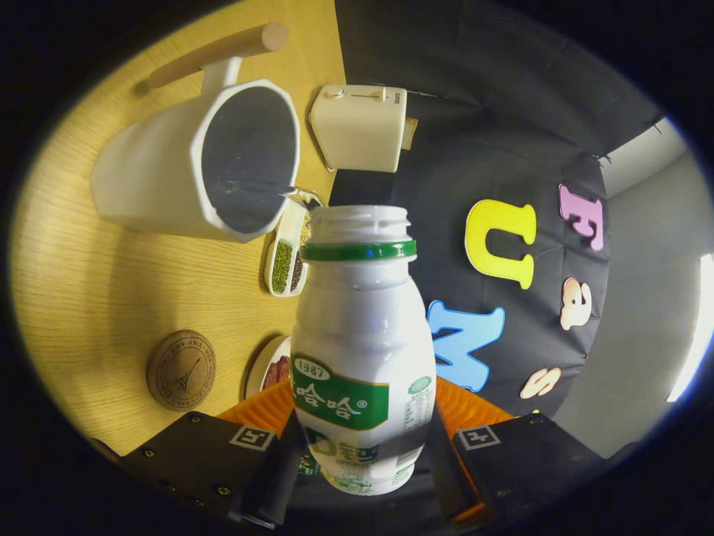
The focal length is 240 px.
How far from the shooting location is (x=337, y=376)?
70 millimetres

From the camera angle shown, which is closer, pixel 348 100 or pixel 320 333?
pixel 320 333

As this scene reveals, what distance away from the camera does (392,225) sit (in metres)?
0.080

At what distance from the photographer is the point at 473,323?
27.96 inches

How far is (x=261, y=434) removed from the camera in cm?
6.3

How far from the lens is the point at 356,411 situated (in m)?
0.070

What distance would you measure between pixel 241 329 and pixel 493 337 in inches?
30.07

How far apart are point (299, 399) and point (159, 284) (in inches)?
6.30

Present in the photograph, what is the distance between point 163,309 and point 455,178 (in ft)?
2.845

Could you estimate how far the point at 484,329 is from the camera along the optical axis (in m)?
0.709

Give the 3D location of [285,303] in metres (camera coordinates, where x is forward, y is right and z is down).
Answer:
(0.488, -0.150, 0.083)

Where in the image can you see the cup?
(199,164)

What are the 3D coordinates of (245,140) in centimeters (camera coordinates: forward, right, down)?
(10.6, -6.1, -8.0)

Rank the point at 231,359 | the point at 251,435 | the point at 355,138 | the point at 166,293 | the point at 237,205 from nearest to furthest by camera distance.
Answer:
the point at 251,435 < the point at 237,205 < the point at 166,293 < the point at 231,359 < the point at 355,138

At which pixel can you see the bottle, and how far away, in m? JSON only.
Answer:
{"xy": [363, 335], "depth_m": 0.072}

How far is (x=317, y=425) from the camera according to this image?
0.256 ft

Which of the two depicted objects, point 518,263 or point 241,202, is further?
point 518,263

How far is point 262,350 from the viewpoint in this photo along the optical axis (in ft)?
1.180

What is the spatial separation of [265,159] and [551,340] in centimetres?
109.1
